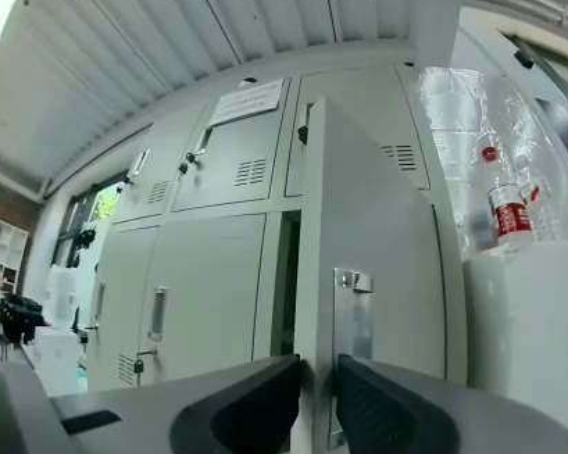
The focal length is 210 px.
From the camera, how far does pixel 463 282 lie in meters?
0.233

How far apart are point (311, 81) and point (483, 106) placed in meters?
0.498

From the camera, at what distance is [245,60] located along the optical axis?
1449 mm

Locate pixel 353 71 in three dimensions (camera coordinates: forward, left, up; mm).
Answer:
(492, -171, 432)

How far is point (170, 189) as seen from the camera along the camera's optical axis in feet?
1.754

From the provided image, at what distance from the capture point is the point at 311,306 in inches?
4.24

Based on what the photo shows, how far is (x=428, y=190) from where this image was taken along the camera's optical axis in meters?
0.301

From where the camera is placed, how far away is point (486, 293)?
0.659ft

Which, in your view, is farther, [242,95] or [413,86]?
[242,95]

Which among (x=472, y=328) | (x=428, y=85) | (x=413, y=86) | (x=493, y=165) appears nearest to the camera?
(x=472, y=328)

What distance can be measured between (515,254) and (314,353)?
295 mm

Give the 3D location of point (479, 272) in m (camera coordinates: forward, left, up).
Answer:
(0.221, -0.284, -0.062)

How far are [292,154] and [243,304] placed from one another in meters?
0.303

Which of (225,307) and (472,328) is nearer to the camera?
(472,328)

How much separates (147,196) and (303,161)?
17.86 inches

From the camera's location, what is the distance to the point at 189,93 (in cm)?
161.3

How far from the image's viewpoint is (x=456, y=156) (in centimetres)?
35.2

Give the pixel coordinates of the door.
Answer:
[383, 224]
